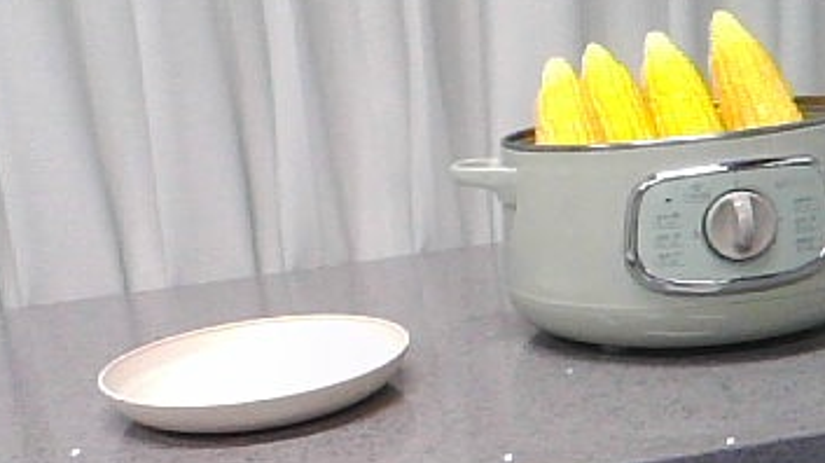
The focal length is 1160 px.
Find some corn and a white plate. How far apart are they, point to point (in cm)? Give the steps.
Corn: pixel (753, 94), depth ≈ 80.2 cm
White plate: pixel (248, 375), depth ≈ 77.8 cm
Difference in the image plane ≈ 39.6 cm
Depth difference = 80.2 - 77.8 = 2.4 cm
Distance = sqrt(difference in the image plane^2 + depth difference^2) = sqrt(39.6^2 + 2.4^2) = 39.7 cm
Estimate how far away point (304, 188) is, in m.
1.143
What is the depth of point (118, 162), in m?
1.133
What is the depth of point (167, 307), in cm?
105.2
